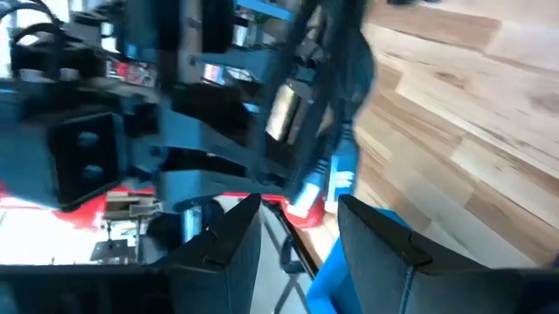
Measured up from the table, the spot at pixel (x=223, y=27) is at 35.1 centimetres.
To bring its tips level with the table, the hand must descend 33.7 centimetres.
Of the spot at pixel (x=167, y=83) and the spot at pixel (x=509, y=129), the spot at pixel (x=509, y=129) is lower.
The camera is 39.9 centimetres above the table.
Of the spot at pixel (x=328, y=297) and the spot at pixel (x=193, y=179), the spot at pixel (x=193, y=179) is higher.
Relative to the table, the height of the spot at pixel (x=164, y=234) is 37.4 centimetres.
